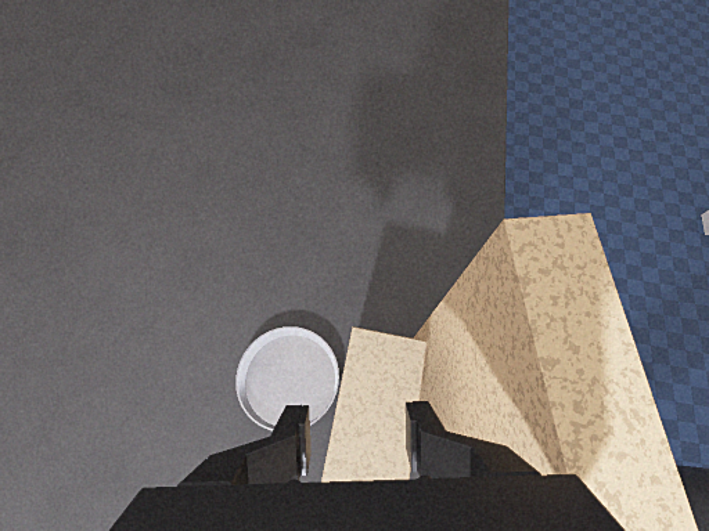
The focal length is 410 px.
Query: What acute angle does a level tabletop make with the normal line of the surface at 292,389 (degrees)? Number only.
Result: 90
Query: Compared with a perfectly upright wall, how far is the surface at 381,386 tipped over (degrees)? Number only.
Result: 90
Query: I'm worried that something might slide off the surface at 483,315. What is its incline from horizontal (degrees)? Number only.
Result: 90
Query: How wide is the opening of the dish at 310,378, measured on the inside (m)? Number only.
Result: 0.09
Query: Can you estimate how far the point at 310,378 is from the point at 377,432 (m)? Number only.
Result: 0.15
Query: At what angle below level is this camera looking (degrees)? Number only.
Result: 68
